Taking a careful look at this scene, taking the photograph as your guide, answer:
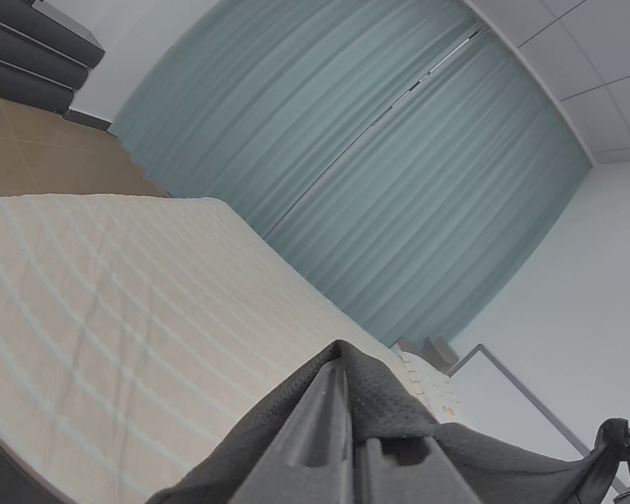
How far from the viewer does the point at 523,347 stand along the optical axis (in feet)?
4.343

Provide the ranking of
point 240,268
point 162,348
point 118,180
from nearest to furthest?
point 162,348 → point 240,268 → point 118,180

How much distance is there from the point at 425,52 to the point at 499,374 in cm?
234.5

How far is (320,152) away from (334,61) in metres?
0.698

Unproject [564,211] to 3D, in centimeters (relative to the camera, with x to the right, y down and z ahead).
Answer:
(218.3, -32.7, 165.9)

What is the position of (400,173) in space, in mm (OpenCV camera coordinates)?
(597, -557, 1732)

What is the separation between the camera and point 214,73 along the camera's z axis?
5.505 feet

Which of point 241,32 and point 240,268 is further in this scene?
point 241,32

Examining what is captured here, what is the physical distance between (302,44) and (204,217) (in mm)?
1464

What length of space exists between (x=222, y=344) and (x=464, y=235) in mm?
1817

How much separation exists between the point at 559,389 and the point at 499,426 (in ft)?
1.276

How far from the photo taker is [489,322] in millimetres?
1740

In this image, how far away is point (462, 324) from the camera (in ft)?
6.376

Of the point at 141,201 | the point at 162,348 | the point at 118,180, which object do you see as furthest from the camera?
the point at 118,180

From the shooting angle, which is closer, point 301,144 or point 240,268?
point 240,268

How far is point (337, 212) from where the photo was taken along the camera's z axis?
1.818 meters

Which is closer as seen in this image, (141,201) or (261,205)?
(141,201)

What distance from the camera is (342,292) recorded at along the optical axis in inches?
76.07

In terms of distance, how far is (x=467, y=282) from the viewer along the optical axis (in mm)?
1861

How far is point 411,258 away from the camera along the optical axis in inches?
72.84

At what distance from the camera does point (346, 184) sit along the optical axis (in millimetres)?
1775

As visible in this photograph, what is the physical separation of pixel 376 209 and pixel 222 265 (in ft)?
3.908

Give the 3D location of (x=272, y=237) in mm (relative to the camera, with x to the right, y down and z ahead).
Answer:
(-305, -99, 1883)
